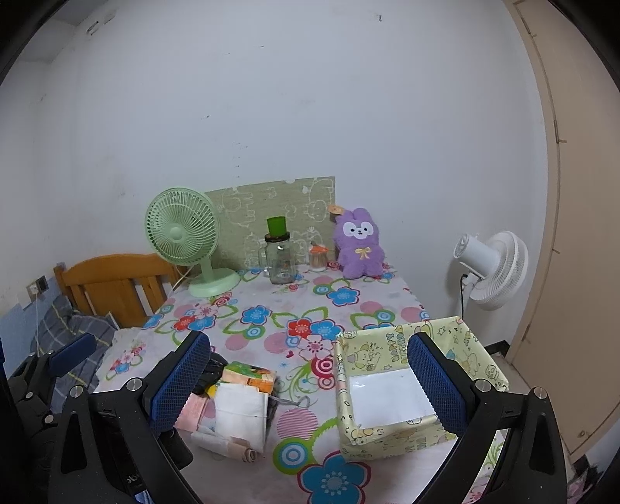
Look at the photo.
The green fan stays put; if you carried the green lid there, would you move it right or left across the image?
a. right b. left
b.
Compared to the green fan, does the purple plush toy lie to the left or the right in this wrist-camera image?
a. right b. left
a.
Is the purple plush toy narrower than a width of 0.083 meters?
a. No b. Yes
a.
